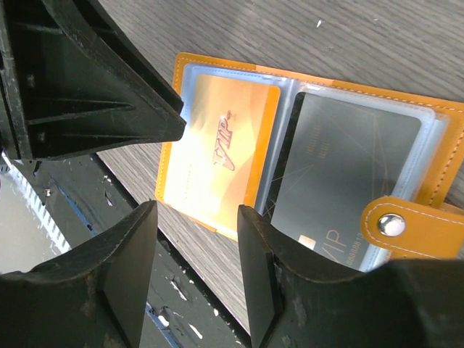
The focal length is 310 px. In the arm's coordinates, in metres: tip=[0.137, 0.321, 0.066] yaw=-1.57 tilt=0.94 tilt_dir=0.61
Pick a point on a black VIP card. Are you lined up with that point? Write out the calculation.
Black VIP card: at (349, 141)
Spot straight below the gripper: (239, 195)
Gap right in the picture ≈ 0.057 m
Gap up in the picture ≈ 0.033 m
Picture right, in the arm's axes = (cos(yaw), sin(yaw)) = (cos(-1.57), sin(-1.57)) = (0.001, -1.000)
Picture up, in the arm's axes = (-sin(yaw), cos(yaw)) = (1.000, 0.001)
Move = gap right × picture right + gap up × picture up = 0.057 × (0.001, -1.000) + 0.033 × (1.000, 0.001) = (0.033, -0.057) m
Goal = tip + move = (0.137, 0.321) + (0.033, -0.057) = (0.170, 0.264) m
Distance to move = √(0.033² + (-0.057)²) = 0.066 m
Lined up (within 0.02 m)? 0.066 ≥ 0.02, so no
